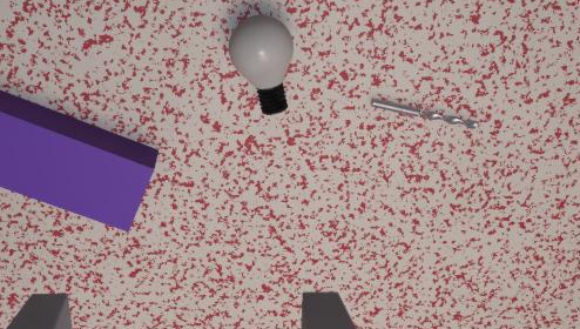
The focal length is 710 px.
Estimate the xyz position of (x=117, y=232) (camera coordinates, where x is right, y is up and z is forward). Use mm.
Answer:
(-98, -38, 396)

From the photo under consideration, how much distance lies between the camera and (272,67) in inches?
13.08

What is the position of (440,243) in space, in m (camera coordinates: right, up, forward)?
(0.087, -0.046, 0.414)

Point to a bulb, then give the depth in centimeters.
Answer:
(263, 58), 32.8 centimeters

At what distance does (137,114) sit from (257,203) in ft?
0.271

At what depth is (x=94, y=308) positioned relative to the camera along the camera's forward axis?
1.365 feet

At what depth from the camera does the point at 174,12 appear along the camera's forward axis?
34.8 centimetres

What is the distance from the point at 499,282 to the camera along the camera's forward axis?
428mm

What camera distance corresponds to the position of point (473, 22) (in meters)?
0.361

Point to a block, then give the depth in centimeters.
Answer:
[53,158], 34.8 centimeters

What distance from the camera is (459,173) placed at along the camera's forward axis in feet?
1.298

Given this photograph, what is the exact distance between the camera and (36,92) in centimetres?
35.9

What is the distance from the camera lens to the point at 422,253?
41.6 cm
